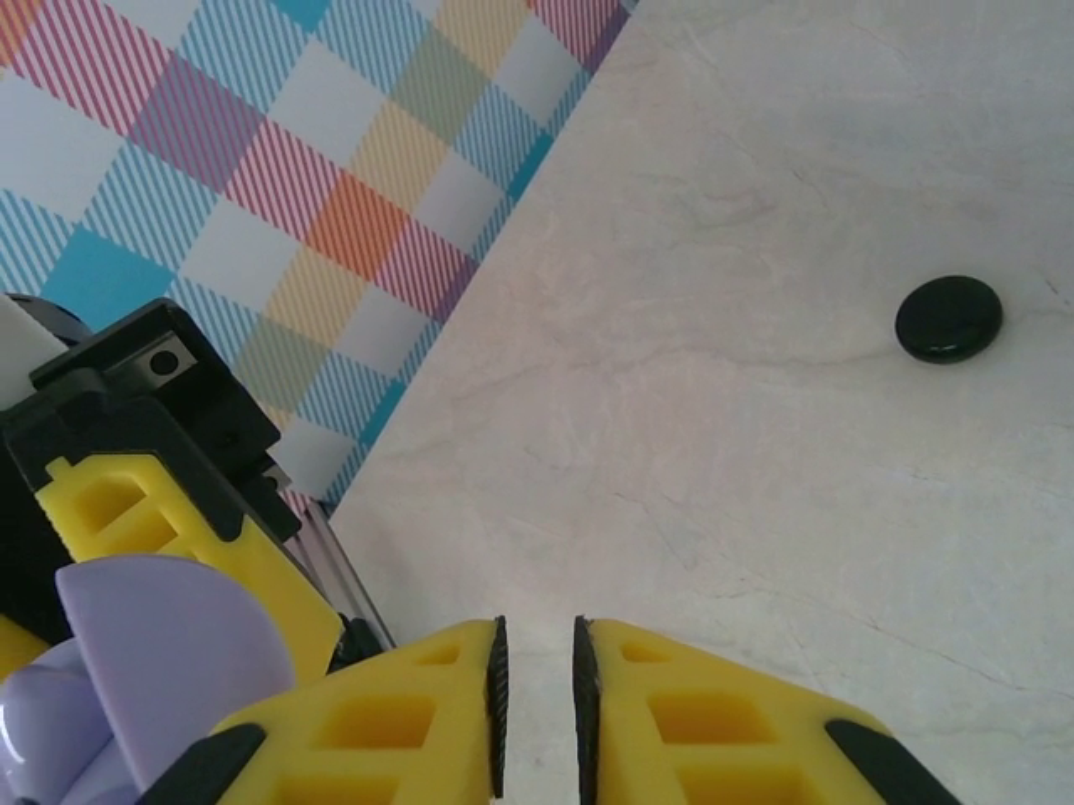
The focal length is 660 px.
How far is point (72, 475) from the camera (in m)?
0.12
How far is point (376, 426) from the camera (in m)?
0.81
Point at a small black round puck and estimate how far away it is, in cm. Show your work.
Position in the image: (948, 319)
Edge pixels: (929, 281), (968, 357)
Size in the image = √((968 - 929)² + (357 - 281)²) = 85 px
Physical size ≈ 4.7 cm
Depth = focal length · physical size / size in the image = 660 · 4.7 / 85 = 36.5 cm
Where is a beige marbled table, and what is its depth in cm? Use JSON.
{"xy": [755, 470], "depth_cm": 40.6}
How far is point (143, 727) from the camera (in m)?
0.08
